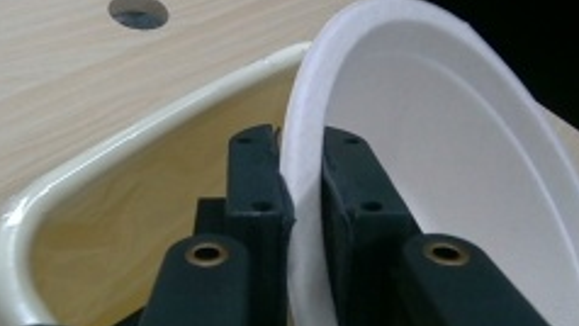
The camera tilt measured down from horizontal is 47 deg.
